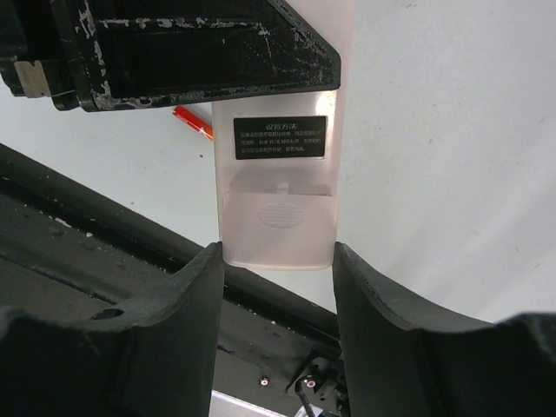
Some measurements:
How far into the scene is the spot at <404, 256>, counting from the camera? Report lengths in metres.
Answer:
0.38 m
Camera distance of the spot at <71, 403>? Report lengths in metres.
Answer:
0.04 m
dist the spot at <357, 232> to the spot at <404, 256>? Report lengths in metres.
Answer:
0.07 m
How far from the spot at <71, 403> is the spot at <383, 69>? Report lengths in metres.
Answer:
0.32 m
